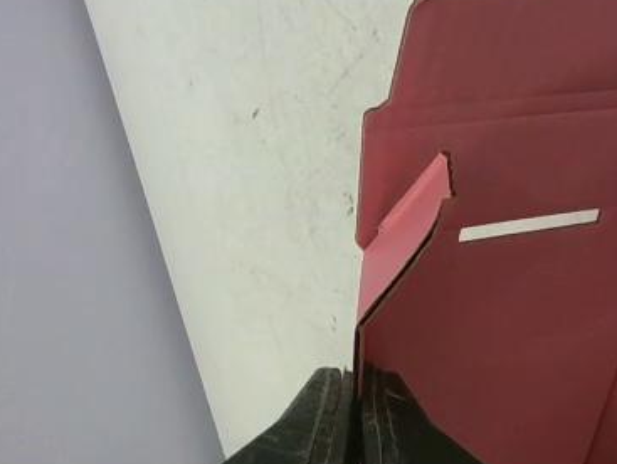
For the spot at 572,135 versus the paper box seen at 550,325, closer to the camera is the spot at 572,135.
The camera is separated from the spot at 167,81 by 21.8 inches.
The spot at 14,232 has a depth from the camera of 29.2 inches.
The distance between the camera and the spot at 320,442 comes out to 3.7 inches.
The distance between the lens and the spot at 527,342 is 6.3 inches.
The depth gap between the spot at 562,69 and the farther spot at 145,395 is 24.9 inches.
